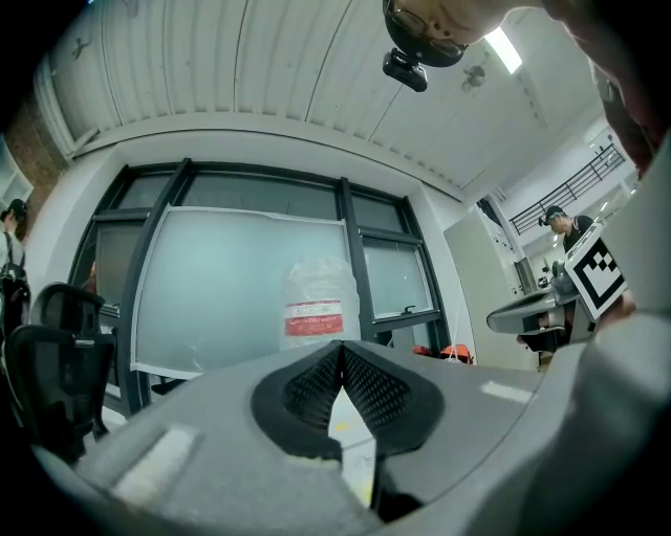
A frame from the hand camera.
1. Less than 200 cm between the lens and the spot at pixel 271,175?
yes
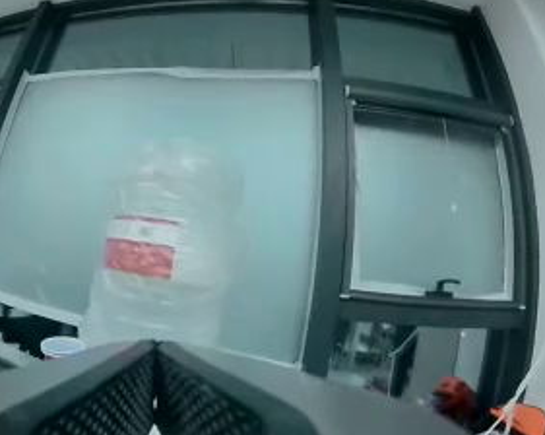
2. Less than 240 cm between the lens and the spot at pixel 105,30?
yes
